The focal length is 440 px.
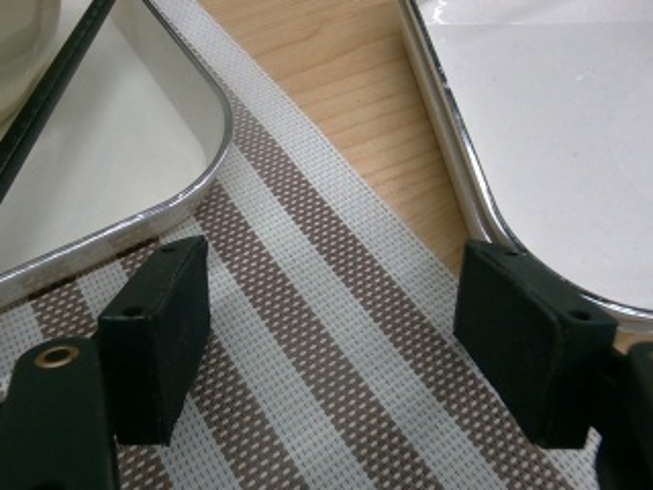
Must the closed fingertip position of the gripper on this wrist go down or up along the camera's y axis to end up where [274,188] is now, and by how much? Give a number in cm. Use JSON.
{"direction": "up", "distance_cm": 2.4}

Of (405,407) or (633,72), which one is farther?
(633,72)

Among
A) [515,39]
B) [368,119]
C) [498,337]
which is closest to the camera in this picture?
[498,337]

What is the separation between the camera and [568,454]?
95 millimetres

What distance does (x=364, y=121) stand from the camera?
14.7cm

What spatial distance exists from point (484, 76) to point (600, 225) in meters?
0.064

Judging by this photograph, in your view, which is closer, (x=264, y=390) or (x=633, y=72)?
(x=264, y=390)

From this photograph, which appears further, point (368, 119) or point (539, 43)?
point (539, 43)

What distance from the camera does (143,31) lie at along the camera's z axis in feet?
0.469

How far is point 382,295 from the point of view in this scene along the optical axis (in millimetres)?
114

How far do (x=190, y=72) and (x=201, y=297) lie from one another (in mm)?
73

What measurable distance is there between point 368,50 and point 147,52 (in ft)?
0.261

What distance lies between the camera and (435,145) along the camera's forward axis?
14.5 centimetres

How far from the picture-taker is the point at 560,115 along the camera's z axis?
151mm

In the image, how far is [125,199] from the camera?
119 mm

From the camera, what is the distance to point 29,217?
112mm

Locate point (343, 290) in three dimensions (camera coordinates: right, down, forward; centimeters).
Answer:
(0.4, 1.2, 11.4)

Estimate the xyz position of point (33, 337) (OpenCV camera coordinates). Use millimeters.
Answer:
(-68, 22, 98)

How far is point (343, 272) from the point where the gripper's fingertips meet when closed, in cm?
0.5

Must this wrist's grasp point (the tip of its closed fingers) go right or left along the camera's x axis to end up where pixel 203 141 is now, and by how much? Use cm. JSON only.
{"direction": "left", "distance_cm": 3.7}

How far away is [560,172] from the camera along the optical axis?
13.7 centimetres

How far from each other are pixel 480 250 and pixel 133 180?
0.306ft

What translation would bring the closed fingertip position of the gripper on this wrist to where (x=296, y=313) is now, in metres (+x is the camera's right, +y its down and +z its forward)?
(-0.008, 0.009, -0.005)

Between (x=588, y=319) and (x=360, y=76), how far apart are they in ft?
0.392

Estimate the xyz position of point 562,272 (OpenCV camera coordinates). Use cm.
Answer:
(5.9, 0.7, 11.7)

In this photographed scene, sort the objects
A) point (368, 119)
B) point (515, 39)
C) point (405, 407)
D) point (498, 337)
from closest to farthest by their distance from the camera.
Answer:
1. point (498, 337)
2. point (405, 407)
3. point (368, 119)
4. point (515, 39)
